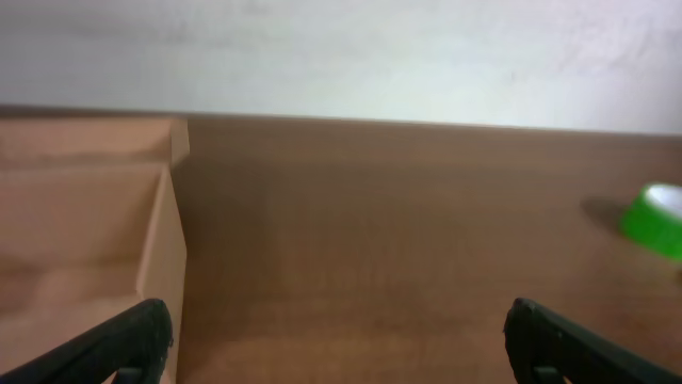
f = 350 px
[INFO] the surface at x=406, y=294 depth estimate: 32.0 centimeters
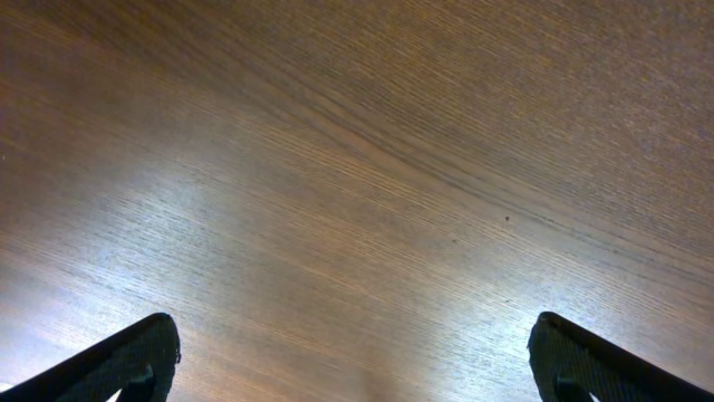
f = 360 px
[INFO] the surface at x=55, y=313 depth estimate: 32.4 centimeters
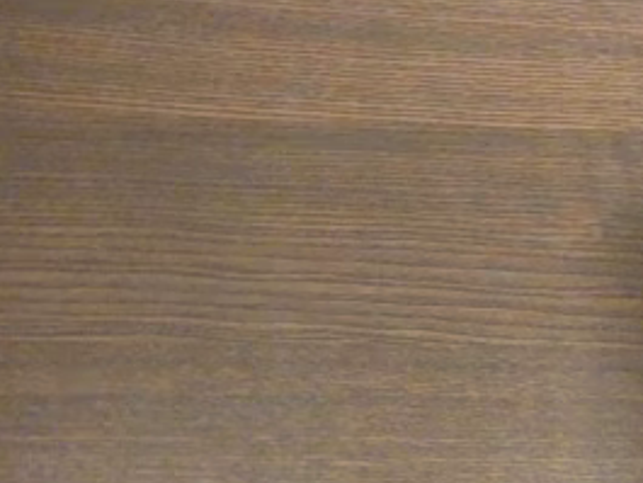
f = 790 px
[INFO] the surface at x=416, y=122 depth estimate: 38.2 centimeters
